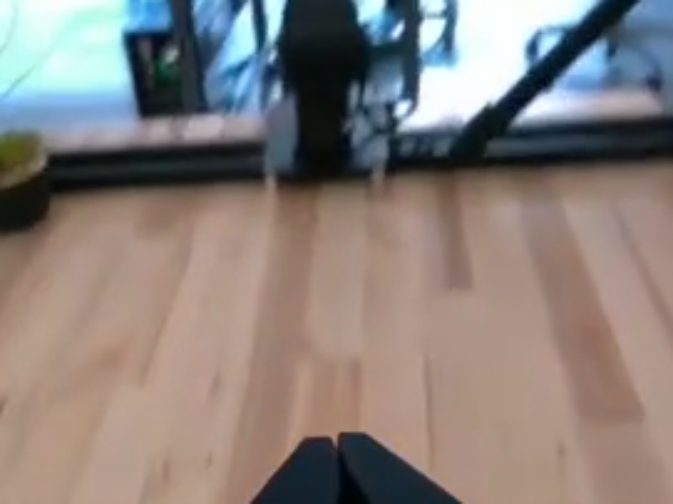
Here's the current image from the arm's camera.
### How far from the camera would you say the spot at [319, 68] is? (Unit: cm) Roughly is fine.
77

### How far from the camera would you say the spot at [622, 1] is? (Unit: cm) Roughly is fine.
78

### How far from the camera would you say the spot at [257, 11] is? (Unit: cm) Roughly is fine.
302

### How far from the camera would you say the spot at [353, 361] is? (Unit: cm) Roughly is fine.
58

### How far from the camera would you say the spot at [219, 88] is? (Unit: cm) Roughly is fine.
256

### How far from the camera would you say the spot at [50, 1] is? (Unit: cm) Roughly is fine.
458

